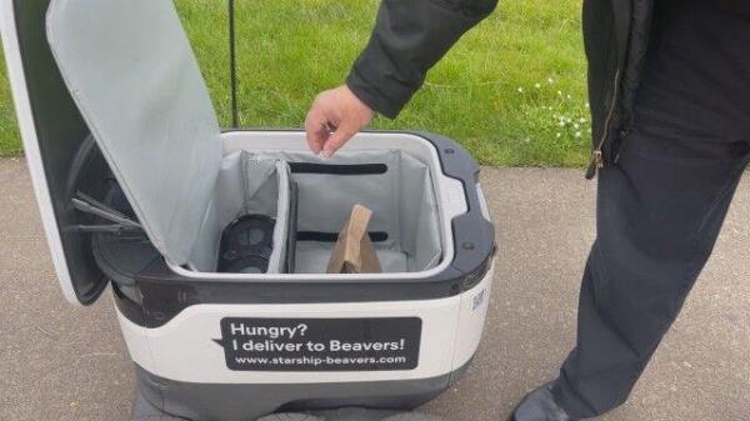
Seen from the camera, of the black item in compartment at pixel (246, 245) and the black sticker at pixel (320, 345) the further one is the black item in compartment.
The black item in compartment at pixel (246, 245) measures 0.1 metres across.
The real-world distance between the brown paper bag at pixel (355, 246) and the jacket cuff at pixel (375, 95) is approximately 0.4 metres.
As the crow flies, the black sticker at pixel (320, 345) to the black item in compartment at pixel (246, 245) is 0.4 metres.
